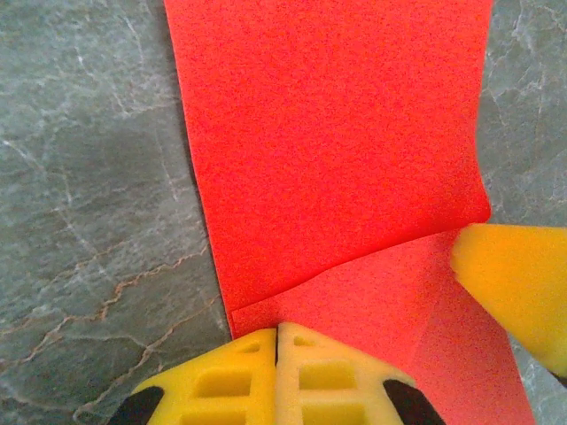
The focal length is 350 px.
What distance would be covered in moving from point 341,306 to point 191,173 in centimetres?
5.7

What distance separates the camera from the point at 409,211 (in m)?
0.109

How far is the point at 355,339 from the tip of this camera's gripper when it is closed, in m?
0.024

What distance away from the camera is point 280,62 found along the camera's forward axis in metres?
0.082

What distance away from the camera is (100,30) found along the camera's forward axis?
0.067 m

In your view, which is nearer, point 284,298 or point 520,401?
point 284,298

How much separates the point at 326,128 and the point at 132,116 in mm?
47

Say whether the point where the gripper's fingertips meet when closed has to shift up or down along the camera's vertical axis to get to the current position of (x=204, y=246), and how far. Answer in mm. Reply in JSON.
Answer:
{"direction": "up", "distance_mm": 27}

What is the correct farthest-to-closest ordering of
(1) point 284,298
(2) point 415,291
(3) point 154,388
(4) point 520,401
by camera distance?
(4) point 520,401, (2) point 415,291, (1) point 284,298, (3) point 154,388

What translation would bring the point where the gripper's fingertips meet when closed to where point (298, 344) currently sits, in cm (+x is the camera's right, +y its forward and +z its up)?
(0.3, -1.3, 0.4)

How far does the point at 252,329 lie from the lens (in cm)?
8.8

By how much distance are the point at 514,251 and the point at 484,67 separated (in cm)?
6.8

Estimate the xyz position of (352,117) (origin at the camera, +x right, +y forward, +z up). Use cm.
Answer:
(2.0, 9.3, 2.6)

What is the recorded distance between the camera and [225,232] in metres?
0.082

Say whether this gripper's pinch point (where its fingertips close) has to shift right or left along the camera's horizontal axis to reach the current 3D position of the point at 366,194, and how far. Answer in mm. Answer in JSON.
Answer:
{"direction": "right", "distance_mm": 24}

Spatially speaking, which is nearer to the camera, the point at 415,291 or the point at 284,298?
the point at 284,298

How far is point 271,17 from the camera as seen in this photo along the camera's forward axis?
0.080 meters

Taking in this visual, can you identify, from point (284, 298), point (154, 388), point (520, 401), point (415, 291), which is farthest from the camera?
point (520, 401)

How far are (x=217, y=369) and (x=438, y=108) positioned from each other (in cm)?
9.7

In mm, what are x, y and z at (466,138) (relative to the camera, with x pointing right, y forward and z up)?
(63, 116, 25)

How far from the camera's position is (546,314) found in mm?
78

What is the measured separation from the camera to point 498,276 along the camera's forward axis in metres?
0.089

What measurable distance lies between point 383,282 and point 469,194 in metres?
0.046

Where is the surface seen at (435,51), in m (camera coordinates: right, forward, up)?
(0.047, 0.104, 0.049)

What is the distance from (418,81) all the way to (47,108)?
0.095 m

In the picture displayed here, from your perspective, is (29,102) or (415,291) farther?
(415,291)

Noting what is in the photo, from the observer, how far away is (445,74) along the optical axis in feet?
0.353
